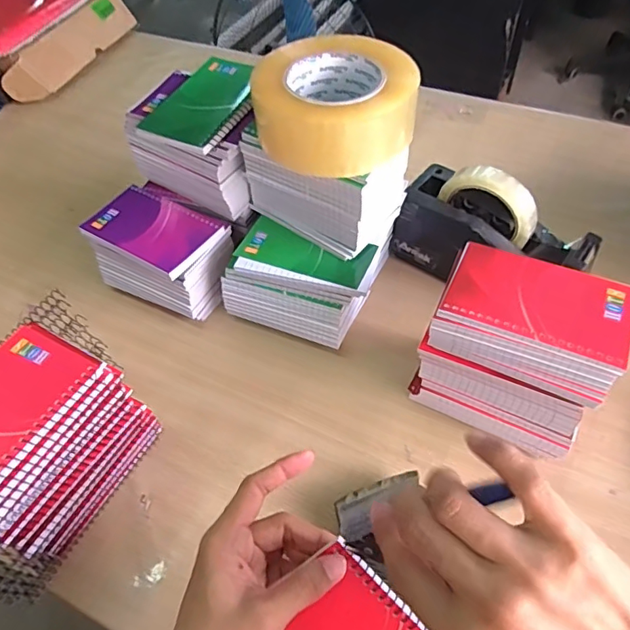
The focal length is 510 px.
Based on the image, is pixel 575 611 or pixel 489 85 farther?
pixel 489 85

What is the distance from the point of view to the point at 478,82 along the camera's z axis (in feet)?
7.103

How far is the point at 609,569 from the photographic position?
203 mm

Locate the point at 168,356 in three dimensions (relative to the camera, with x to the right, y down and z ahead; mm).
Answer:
(-156, 44, 544)

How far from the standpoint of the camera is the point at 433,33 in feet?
6.603

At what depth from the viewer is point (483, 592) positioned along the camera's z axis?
0.201 meters

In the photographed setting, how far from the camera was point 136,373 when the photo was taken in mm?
525

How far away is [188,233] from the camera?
1.711 feet

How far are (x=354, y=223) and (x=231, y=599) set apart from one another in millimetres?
306

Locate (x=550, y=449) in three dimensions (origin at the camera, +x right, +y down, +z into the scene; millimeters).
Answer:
(198, 113, 430)

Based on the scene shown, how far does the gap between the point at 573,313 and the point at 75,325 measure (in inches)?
16.53

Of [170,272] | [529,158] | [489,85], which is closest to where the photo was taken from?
[170,272]

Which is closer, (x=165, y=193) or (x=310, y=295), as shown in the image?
(x=310, y=295)

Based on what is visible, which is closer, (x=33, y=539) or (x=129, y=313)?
(x=33, y=539)

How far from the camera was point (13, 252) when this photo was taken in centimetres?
81.9

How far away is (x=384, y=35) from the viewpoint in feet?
6.931

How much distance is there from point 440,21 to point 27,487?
2.165 meters

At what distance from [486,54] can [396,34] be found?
0.375 meters

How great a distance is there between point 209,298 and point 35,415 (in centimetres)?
23.8

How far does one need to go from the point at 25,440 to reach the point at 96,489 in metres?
0.102

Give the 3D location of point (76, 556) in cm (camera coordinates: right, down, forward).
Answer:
(-19.7, 20.0, 42.2)

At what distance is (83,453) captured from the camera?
1.295 ft

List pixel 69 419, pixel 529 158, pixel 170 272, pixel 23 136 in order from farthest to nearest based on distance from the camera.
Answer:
pixel 23 136, pixel 529 158, pixel 170 272, pixel 69 419
